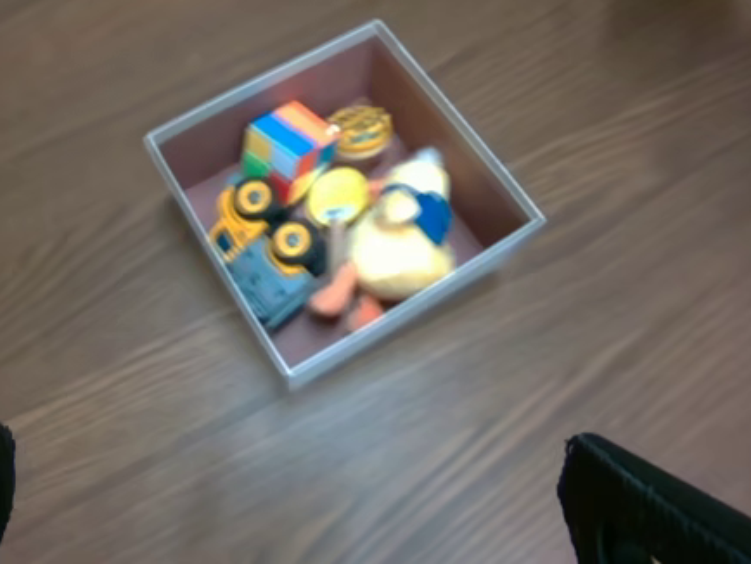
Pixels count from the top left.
### If the jaws kept going straight ahead, would they pass within 10 millimetres of the colour cube?
Nope.

### How far forward must the end effector still travel before its fingertips come level with the colour cube in millimetres?
Approximately 343 millimetres.

